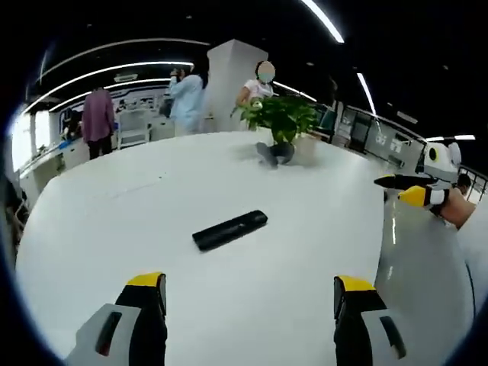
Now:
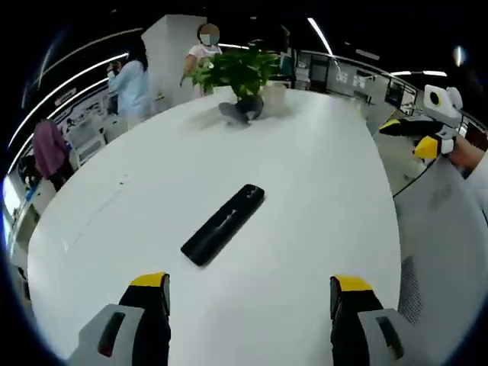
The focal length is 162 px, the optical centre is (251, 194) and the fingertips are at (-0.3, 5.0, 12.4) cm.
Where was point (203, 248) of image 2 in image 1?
[213, 240]
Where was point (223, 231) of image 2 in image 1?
[230, 234]
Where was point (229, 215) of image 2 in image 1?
[237, 225]
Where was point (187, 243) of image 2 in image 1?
[200, 232]
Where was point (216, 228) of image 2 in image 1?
[225, 229]
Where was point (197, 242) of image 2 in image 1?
[207, 234]
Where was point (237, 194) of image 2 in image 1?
[247, 214]
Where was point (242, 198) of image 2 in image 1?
[250, 218]
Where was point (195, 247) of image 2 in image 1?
[204, 237]
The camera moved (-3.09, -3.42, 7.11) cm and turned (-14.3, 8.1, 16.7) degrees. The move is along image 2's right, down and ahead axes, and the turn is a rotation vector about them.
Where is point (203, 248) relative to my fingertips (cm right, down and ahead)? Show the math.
Match in image 1: (213, 240)
Lens distortion: small
Corrected for the turn = (213, 240) rotated by (14.3, -8.1, -16.7) degrees = (200, 212)
Parallax in y = 212 - 248 = -36 px
Pixels from centre = 212 - 194 = 18 px
Depth = (focal length * move down - pixels from centre * move ahead) / parallax = (162 * (-3.42) - 18 * 7.11) / (-36) = (-554.04 - 127.98) / (-36) = -682.02 / (-36) = 18.9 cm
Right of the camera: about -6.0 cm
Down from the camera: about 6.8 cm
Offset = (right, down, depth) - fingertips = (-6.0, 6.8, 18.9) - (-0.3, 5.0, 12.4) = (-5.7, 1.8, 6.5) cm
If I closed now, would that point be between the fingertips? no
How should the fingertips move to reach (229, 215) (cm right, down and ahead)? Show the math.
Match in image 1: (237, 225)
Lens distortion: small
Corrected for the turn = (237, 225) rotated by (14.3, -8.1, -16.7) degrees = (218, 191)
Parallax in y = 191 - 215 = -24 px
Pixels from centre = 191 - 194 = -3 px
Depth = (focal length * move down - pixels from centre * move ahead) / parallax = (162 * (-3.42) - (-3) * 7.11) / (-24) = (-554.04 - (-21.33)) / (-24) = -532.71 / (-24) = 22.2 cm
Right of the camera = (x - centre x) * depth / focal length = (229 - 251) * 22.2 / 162 = -3.0 cm
Down from the camera = (y - centre y) * depth / focal length = (215 - 194) * 22.2 / 162 = 2.9 cm
Offset = (right, down, depth) - fingertips = (-3.0, 2.9, 22.2) - (-0.3, 5.0, 12.4) = (-2.7, -2.1, 9.8) cm
If I closed now, would that point be between the fingertips? no
